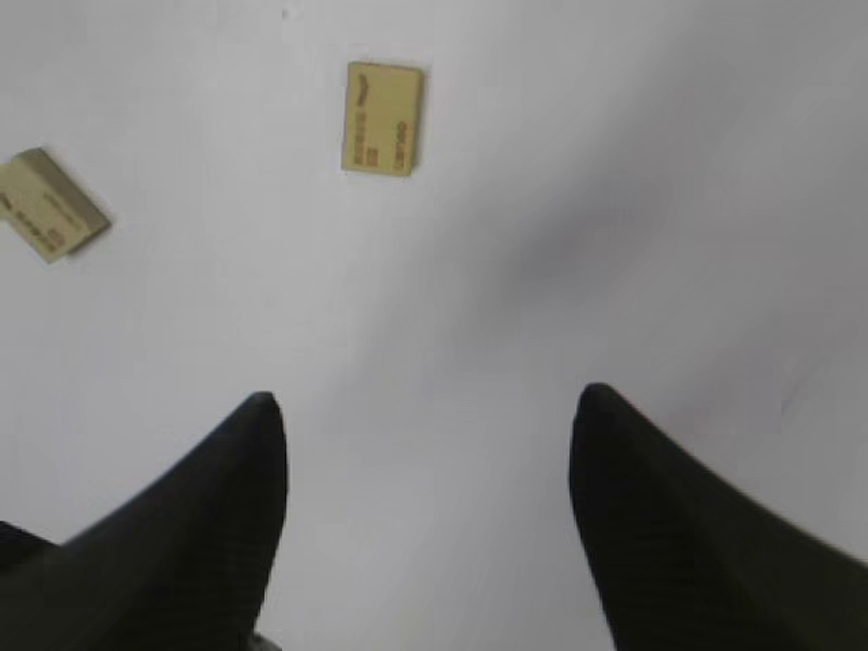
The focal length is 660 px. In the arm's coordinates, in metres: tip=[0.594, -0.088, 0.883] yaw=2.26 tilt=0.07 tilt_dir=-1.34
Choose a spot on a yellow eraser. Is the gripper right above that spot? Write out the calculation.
Yellow eraser: pixel (384, 94)
Going straight down, the gripper lands at: (444, 248)
Offset right in the picture ≈ -0.018 m
Offset up in the picture ≈ 0.051 m
Picture right, in the arm's axes = (cos(yaw), sin(yaw)) = (cos(2.26), sin(2.26)) = (-0.636, 0.772)
Picture up, in the arm's axes = (-sin(yaw), cos(yaw)) = (-0.772, -0.636)
Move = offset right × picture right + offset up × picture up = -0.018 × (-0.636, 0.772) + 0.051 × (-0.772, -0.636) = (-0.028, -0.046) m
New position = tip + move = (0.594, -0.088) + (-0.028, -0.046) = (0.566, -0.134) m
Length of the move = √((-0.028)² + (-0.046)²) = 0.054 m
Lined up (within 0.02 m)? 0.054 ≥ 0.02, so no
